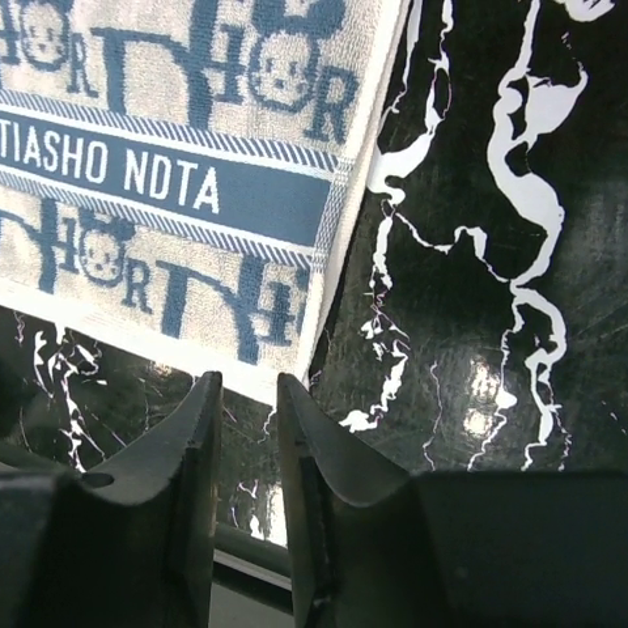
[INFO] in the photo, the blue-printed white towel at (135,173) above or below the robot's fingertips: above
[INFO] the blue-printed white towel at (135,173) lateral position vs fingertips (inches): left by 1.9
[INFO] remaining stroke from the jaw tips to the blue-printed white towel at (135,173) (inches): 4.3
